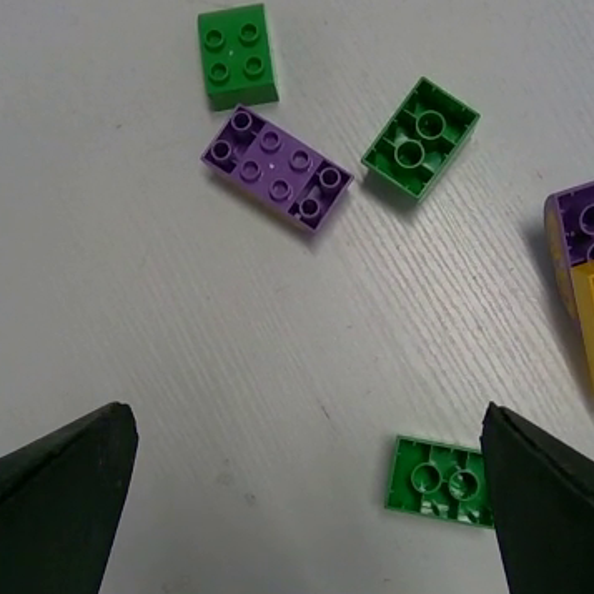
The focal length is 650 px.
Please state how far the purple lego near (255, 155) has to travel left/right, up/down and forward/back, in directions relative to the camera, to get to the green brick near (232, 35). Roughly is fine.
Answer:
left 0.01 meters, up 0.06 meters and forward 0.01 meters
Compared with 0.02 meters, is the green brick near (232, 35) wider? True or false?
Answer:
true
Is the purple lego near (255, 155) narrow enough to grasp if the fingers open to 0.07 meters? True or false?
Answer:
true
